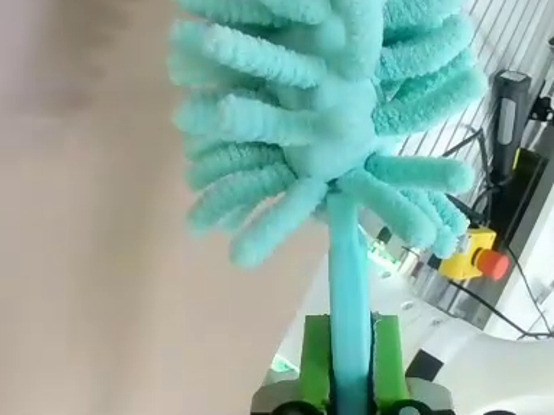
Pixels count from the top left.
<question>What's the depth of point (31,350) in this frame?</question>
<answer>About 23 centimeters.</answer>
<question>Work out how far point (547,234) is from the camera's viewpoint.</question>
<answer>Approximately 75 centimeters.</answer>
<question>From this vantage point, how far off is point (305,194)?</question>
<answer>I'd say 13 centimeters.</answer>
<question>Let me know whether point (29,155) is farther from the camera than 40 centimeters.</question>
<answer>no</answer>
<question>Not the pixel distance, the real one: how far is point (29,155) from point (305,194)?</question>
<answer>It's about 13 centimeters.</answer>
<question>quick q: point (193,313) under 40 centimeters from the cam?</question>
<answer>yes</answer>
